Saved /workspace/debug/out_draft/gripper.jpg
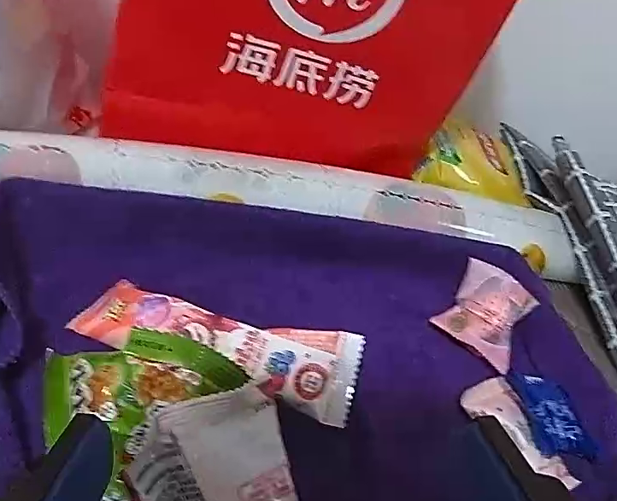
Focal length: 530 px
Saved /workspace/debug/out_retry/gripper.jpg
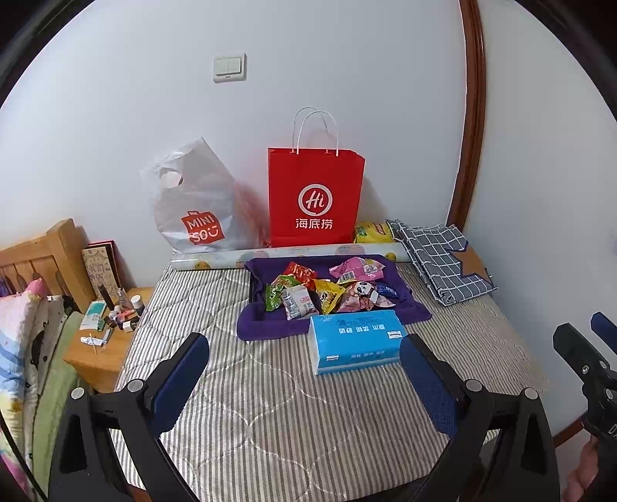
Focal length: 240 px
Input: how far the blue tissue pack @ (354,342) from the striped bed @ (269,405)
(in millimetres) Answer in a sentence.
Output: That's roughly 160 millimeters.
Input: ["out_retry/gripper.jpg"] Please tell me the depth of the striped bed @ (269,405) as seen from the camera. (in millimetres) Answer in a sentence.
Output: The striped bed @ (269,405) sits about 304 millimeters away.
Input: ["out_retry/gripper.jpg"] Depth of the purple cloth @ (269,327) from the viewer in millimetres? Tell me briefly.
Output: 396 millimeters.
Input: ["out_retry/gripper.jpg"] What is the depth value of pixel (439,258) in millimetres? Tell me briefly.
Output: Approximately 602 millimeters.
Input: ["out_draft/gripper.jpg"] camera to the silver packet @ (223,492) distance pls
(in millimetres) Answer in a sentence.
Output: That's 151 millimeters.
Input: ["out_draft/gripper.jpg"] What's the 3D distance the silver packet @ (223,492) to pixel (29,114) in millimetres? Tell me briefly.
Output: About 241 millimeters.
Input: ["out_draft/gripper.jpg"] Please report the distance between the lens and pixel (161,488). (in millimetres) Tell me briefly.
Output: Estimated at 143 millimeters.
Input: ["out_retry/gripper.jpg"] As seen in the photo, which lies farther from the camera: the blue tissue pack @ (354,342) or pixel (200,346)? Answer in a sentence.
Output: I'd go with the blue tissue pack @ (354,342).
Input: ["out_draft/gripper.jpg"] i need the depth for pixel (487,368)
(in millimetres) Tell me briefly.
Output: 289 millimeters, roughly.
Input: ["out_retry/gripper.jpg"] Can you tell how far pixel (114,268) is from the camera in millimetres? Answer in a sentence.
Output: It's 660 millimeters away.
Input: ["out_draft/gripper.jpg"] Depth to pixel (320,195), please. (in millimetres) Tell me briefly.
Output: Close to 299 millimeters.
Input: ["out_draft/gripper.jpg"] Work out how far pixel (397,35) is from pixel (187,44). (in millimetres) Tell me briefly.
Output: approx 124 millimeters
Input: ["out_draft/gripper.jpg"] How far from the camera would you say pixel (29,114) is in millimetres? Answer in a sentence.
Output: The camera is 271 millimeters from pixel (29,114).
